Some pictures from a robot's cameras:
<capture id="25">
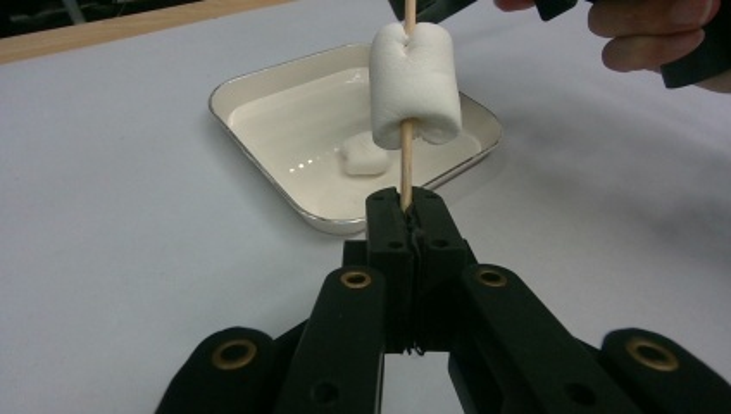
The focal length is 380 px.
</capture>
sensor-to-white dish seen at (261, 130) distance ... 24.8cm
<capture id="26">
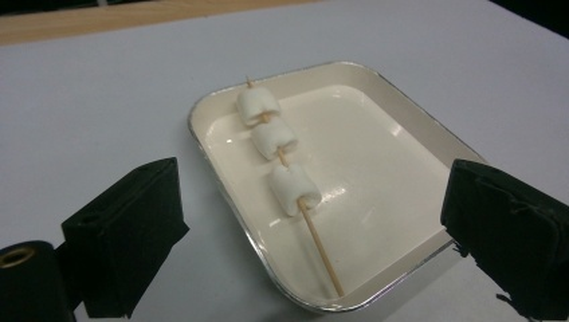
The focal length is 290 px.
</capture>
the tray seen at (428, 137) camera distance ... 20.2cm
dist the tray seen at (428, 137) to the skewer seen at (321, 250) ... 11.7cm
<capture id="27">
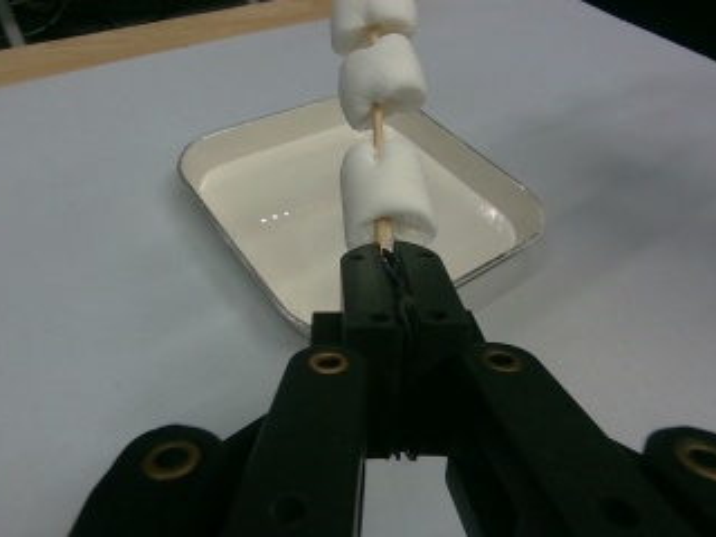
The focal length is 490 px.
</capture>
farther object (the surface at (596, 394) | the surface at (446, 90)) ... The surface at (446, 90)
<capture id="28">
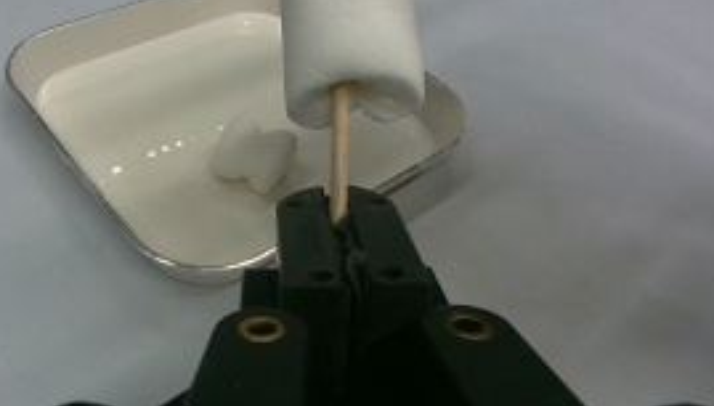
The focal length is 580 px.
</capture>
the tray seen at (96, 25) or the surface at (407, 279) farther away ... The tray seen at (96, 25)
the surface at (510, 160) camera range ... 26.2cm
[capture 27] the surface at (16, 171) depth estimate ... 25.7cm
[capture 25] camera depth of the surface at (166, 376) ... 14.7cm
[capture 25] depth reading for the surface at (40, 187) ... 20.6cm
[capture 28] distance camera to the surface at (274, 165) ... 21.4cm
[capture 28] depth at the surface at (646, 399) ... 19.6cm
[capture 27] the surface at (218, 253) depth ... 23.3cm
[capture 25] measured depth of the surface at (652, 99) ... 31.5cm
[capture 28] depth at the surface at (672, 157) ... 28.5cm
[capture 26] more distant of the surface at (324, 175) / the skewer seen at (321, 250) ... The surface at (324, 175)
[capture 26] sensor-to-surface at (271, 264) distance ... 12.6cm
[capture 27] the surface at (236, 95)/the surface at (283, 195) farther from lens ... The surface at (236, 95)
